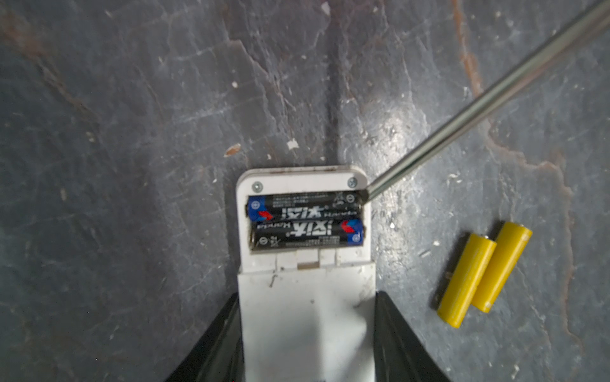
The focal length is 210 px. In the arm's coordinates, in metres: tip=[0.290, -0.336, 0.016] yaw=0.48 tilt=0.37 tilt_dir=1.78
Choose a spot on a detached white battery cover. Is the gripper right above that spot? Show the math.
Detached white battery cover: at (308, 289)
Where the gripper would land: (307, 308)
Error right in the image: about -0.001 m
Error up in the image: about 0.014 m
Image right, in the arm's axes = (cos(yaw), sin(yaw)) = (cos(0.48), sin(0.48)) = (0.887, 0.462)
Image up, in the arm's axes = (-sin(yaw), cos(yaw)) = (-0.462, 0.887)
Move = error right * image right + error up * image up = -0.001 * (0.887, 0.462) + 0.014 * (-0.462, 0.887) = (-0.007, 0.012) m
New position = tip + move = (0.290, -0.336) + (-0.007, 0.012) = (0.283, -0.324) m
Distance to move = sqrt((-0.007)^2 + 0.012^2) = 0.014 m
Lined up (within 0.02 m)? 0.014 < 0.02, so yes
